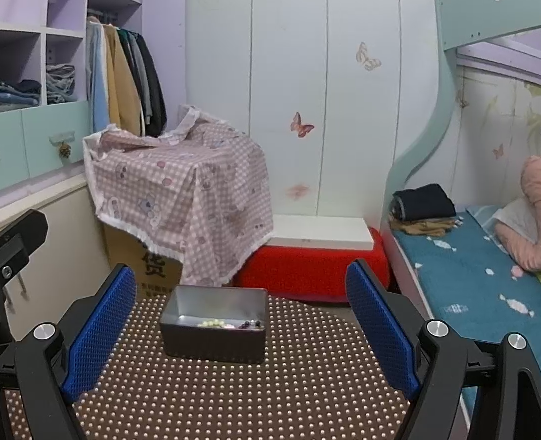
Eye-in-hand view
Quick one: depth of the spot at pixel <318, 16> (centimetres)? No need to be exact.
Seen from the camera, the spot at pixel <318, 16> lies at a depth of 135 cm.
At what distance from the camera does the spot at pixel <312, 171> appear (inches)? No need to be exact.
The range from the camera to the spot at pixel <312, 171> is 66 in.
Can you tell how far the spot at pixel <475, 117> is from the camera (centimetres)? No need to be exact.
The z-distance from the camera to the spot at pixel <475, 117> is 142 cm.
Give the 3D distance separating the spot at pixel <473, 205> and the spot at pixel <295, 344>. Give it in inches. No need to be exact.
Straight-line distance, the spot at pixel <473, 205> to the spot at pixel <295, 344>: 67 in.
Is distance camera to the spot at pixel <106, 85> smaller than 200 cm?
Yes.
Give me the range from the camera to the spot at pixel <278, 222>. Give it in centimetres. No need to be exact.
The spot at pixel <278, 222> lies at roughly 166 cm from the camera.
